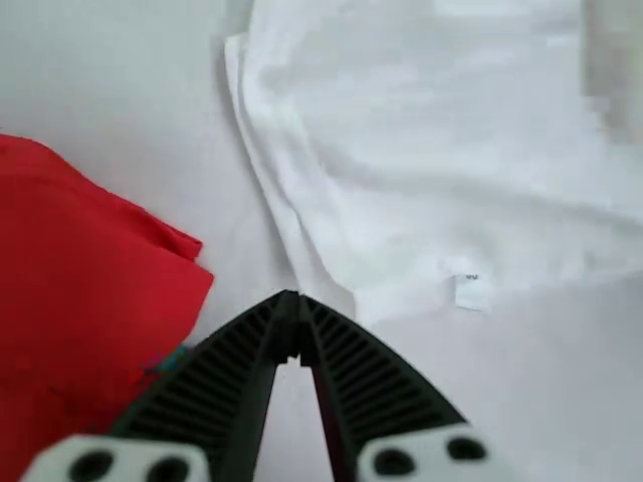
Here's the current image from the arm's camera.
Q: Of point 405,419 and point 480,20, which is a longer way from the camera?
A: Point 480,20.
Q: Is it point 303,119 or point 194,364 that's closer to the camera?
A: Point 194,364.
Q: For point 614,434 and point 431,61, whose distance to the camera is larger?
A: Point 614,434.
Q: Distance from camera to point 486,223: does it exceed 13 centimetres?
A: Yes.
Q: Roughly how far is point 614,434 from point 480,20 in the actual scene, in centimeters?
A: About 19.9 centimetres.
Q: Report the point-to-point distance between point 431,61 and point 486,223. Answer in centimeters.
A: About 6.9 centimetres.
